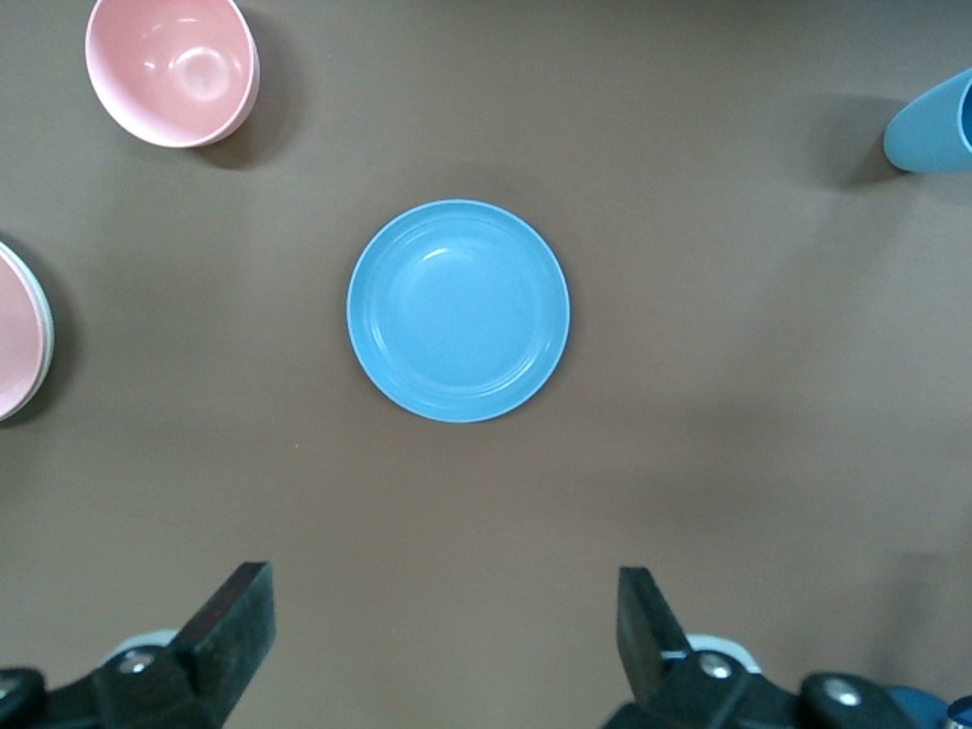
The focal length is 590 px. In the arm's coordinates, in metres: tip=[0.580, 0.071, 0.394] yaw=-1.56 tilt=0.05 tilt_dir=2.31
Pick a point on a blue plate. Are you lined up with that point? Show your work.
Blue plate: at (457, 296)
Going straight down, the gripper lands at: (490, 367)
Gap right in the picture ≈ -0.029 m
Gap up in the picture ≈ 0.066 m
Picture right, in the arm's axes = (cos(yaw), sin(yaw)) = (cos(-1.56), sin(-1.56)) = (0.011, -1.000)
Picture up, in the arm's axes = (-sin(yaw), cos(yaw)) = (1.000, 0.011)
Move = gap right · picture right + gap up · picture up = -0.029 · (0.011, -1.000) + 0.066 · (1.000, 0.011) = (0.066, 0.030) m
Goal = tip + move = (0.580, 0.071) + (0.066, 0.030) = (0.646, 0.101) m
Distance to move = √(0.066² + 0.030²) = 0.072 m
Lined up (within 0.02 m)? 0.072 ≥ 0.02, so no
